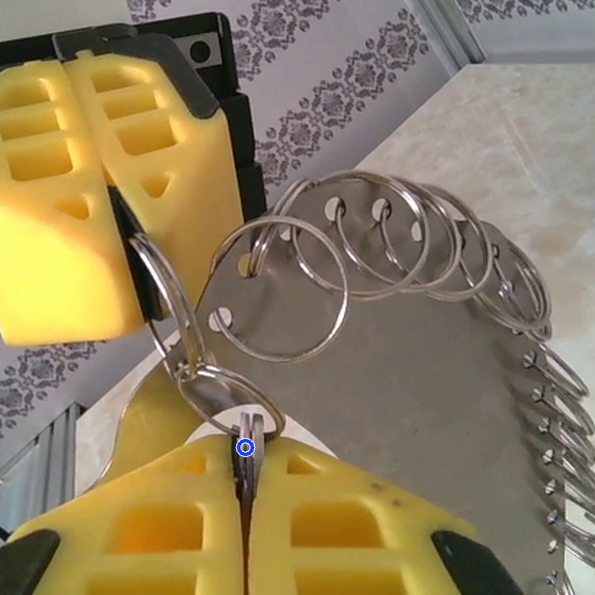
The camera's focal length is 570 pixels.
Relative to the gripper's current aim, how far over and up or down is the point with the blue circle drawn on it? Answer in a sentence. The in-plane displacement between the gripper axis and the point with the blue circle drawn on it amounts to 0.1 centimetres left and 1.0 centimetres up.
